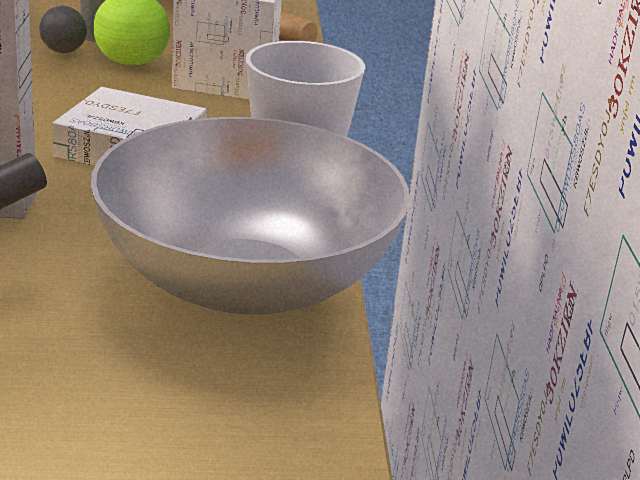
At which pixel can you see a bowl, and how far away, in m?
(249,210), 0.756 m

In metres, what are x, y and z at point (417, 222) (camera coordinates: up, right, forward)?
(0.020, 0.114, 1.364)

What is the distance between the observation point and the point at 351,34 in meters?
3.326

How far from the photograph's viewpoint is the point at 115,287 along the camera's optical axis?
0.687m

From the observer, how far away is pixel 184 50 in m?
0.936

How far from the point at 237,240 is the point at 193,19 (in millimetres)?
258

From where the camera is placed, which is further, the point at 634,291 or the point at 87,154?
the point at 87,154

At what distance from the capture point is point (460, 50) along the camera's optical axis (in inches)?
45.61

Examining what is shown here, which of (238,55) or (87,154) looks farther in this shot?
(238,55)

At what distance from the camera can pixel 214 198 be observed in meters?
0.754

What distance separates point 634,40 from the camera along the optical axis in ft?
2.181

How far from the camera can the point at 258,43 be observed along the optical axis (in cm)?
92.2

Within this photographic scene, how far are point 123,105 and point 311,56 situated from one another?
14.2 centimetres

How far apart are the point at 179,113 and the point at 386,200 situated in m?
0.207

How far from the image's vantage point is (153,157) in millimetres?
733

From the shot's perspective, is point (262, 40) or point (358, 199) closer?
point (358, 199)

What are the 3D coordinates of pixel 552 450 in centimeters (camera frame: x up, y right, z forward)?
(-14.2, 15.6, 78.7)

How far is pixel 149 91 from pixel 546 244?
344mm
